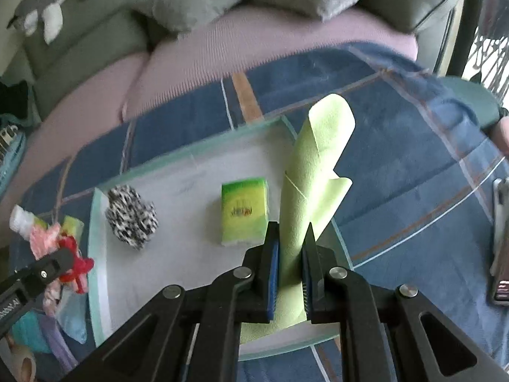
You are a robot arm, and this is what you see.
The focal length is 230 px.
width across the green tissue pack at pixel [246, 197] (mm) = 45
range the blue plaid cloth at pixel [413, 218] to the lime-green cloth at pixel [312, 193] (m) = 0.155
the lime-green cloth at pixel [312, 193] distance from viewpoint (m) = 0.105
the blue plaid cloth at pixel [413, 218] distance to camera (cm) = 20.1
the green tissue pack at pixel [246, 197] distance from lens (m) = 0.220
